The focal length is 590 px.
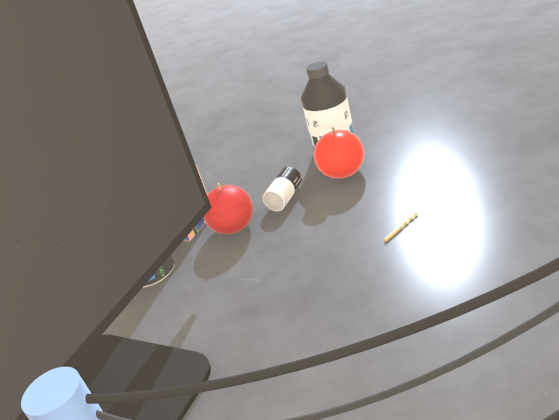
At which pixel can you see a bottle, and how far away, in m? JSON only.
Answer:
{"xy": [325, 103], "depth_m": 0.825}

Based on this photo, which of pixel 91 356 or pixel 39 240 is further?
pixel 91 356

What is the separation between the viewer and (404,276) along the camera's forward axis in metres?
0.62

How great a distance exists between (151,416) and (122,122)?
27.6 cm

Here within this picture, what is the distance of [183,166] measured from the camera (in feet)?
2.13

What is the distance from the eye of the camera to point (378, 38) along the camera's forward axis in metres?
1.27

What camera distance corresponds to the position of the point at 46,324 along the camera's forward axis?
497 millimetres

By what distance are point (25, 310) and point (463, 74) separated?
800 millimetres

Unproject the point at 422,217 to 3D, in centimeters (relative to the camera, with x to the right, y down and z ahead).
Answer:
(17.0, 0.9, 69.8)

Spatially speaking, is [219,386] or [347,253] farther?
[347,253]

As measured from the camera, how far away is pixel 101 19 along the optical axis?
536 millimetres

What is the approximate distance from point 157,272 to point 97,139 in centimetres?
22.6

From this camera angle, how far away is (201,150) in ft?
3.33

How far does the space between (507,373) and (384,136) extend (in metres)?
0.47

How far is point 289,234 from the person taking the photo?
739 millimetres

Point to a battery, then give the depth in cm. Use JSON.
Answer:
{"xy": [282, 189], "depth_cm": 77.9}

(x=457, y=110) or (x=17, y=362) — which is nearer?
(x=17, y=362)

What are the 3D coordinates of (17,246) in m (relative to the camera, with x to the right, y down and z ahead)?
(-0.209, 0.029, 0.469)

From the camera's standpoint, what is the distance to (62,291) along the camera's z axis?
510 mm
